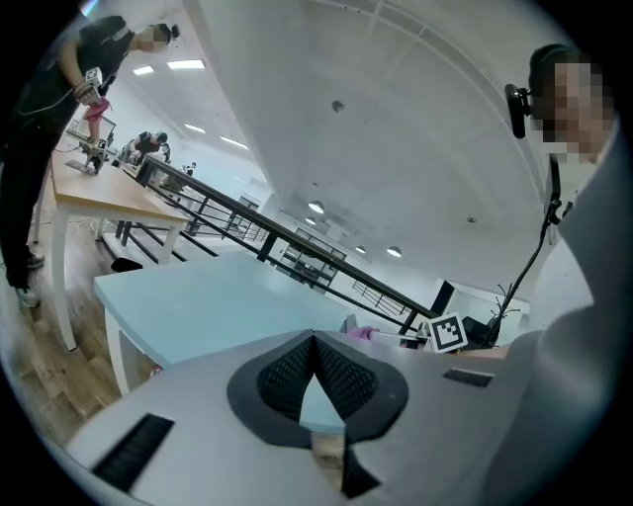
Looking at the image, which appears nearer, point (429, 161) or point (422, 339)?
point (422, 339)

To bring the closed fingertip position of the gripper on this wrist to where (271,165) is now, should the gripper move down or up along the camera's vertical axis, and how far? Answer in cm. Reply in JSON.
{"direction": "up", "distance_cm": 239.9}

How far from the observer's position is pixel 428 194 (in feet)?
9.09

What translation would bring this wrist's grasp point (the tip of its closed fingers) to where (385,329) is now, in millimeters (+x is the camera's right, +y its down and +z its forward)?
(468, 476, 794)

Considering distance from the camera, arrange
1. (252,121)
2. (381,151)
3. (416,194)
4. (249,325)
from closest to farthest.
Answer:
(249,325) < (252,121) < (381,151) < (416,194)

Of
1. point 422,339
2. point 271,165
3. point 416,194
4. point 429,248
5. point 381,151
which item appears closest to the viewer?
point 422,339

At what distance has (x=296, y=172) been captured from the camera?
14.038 feet

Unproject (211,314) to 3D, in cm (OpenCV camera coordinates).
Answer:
(-21.9, 13.1, 26.3)

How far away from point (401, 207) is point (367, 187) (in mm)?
1060

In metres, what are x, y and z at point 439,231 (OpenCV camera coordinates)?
(3.397, -0.572, 3.397)

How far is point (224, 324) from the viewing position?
0.858ft

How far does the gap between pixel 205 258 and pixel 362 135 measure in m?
3.30

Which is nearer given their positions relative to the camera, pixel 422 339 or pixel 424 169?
pixel 422 339

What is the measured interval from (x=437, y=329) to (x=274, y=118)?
3230mm

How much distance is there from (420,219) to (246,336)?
4.58 m

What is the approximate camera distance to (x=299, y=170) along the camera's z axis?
13.646 feet

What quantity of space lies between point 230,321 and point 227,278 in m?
0.22

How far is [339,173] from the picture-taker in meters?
3.73

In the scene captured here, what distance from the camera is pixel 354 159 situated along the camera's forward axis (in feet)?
10.11

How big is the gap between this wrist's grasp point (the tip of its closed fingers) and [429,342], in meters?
0.25

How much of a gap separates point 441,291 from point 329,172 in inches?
215.03

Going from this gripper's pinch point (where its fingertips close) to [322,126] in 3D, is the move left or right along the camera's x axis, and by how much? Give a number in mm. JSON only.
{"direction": "right", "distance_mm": 140}

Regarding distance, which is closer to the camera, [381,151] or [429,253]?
[381,151]

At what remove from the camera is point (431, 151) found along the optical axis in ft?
6.47

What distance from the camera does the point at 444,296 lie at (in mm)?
4209

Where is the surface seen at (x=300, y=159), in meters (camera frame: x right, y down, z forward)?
(-0.417, -2.507, 3.633)

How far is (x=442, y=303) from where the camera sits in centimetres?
417.7
